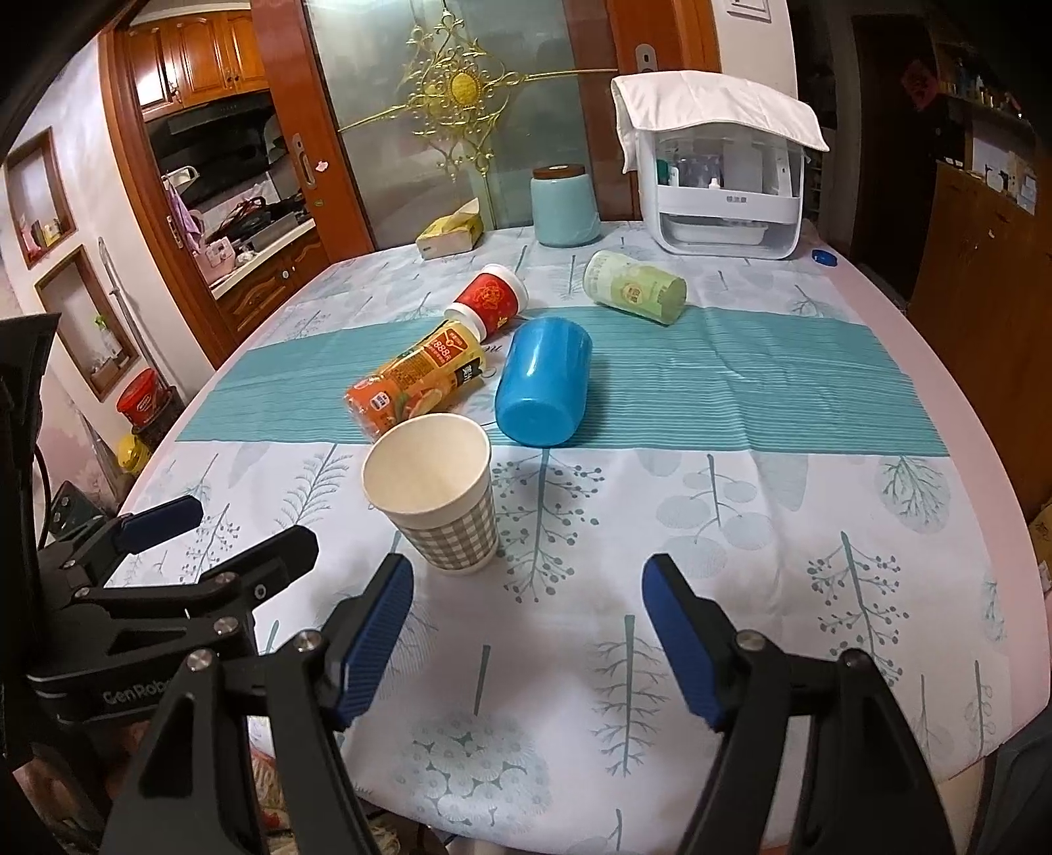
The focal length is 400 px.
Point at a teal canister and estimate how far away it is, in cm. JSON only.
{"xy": [560, 191], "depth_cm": 53.3}
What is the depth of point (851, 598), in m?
0.184
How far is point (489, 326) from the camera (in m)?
0.414
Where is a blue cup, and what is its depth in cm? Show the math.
Location: (542, 390)
Endpoints: (502, 375), (587, 387)
Apparent size = sqrt((587 - 502)^2 + (387 - 375)^2) = 86 px
True size ≈ 6.6 cm
Distance from the camera = focal length * true size / apparent size = 400 * 6.6 / 86 = 30.7 cm
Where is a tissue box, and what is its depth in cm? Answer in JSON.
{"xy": [454, 233], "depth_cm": 63.5}
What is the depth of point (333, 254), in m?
0.845
